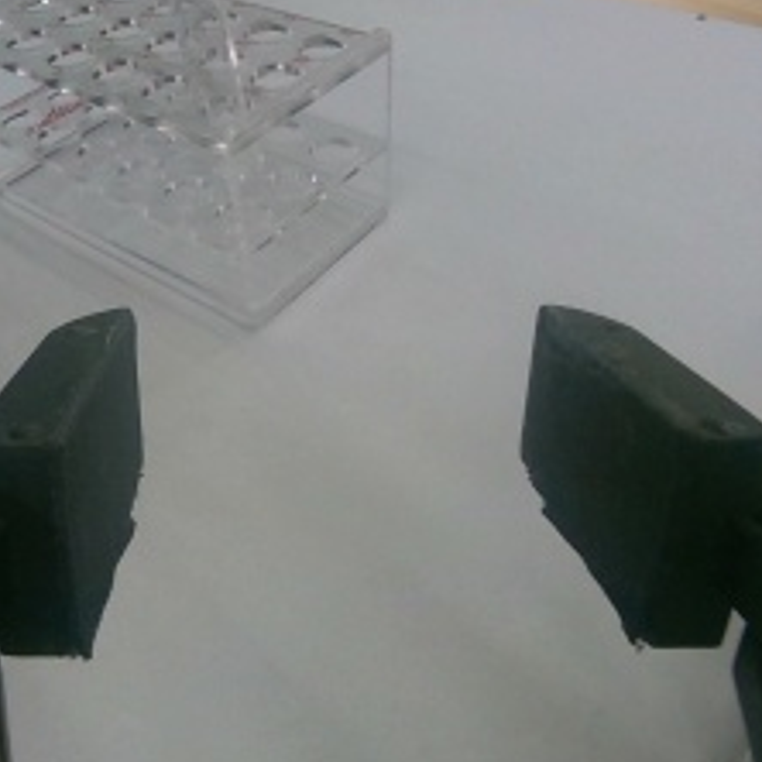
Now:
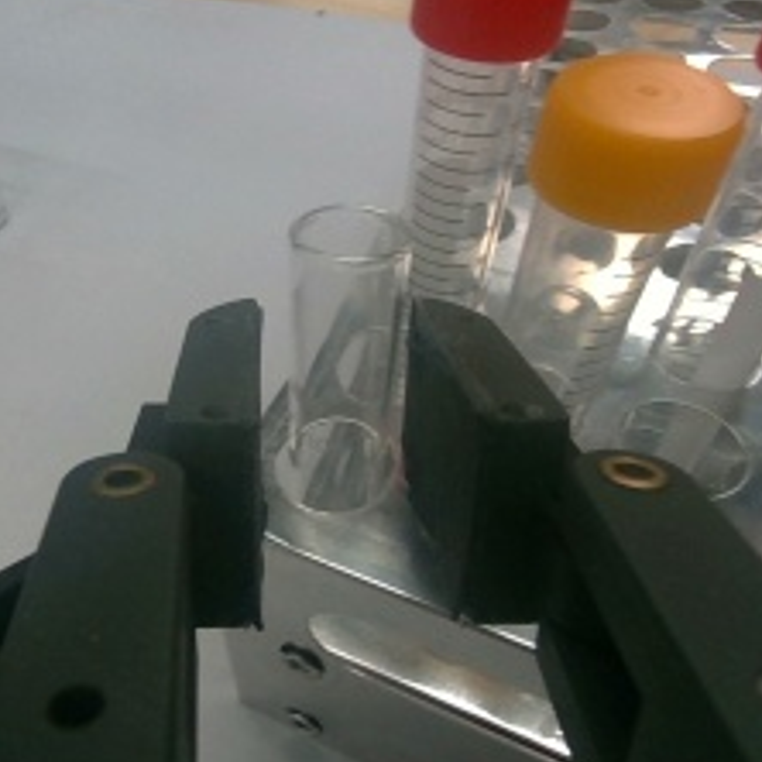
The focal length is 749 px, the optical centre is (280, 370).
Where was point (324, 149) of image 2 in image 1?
[728, 182]
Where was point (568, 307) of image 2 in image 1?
out of view
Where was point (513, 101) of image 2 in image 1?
out of view
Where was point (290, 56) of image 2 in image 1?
[673, 66]
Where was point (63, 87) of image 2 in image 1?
[424, 76]
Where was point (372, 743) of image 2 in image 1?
out of view
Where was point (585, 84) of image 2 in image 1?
out of view
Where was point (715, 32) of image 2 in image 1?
out of view
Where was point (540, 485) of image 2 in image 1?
on the gripper
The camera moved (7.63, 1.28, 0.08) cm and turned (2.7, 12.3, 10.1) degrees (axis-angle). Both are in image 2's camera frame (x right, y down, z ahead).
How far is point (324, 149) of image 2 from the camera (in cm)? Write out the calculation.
In image 1: (728, 182)
Lens distortion: small
With the camera's turn undone = (728, 182) rotated by (-2.7, -12.3, -10.1) degrees = (497, 180)
Disparity in x = 497 - 324 = 173 px
Pixels from centre = 497 - 280 = 217 px
Depth = (focal length * move right - pixels from centre * move ahead) / disparity = (749 * 7.63 - 217 * 0.08) / 173 = (5714.87 - 17.36) / 173 = 5697.51 / 173 = 32.9 cm
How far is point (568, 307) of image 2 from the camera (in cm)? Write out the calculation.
In image 1: out of view, so can't triangulate
Depth: about 9.6 cm
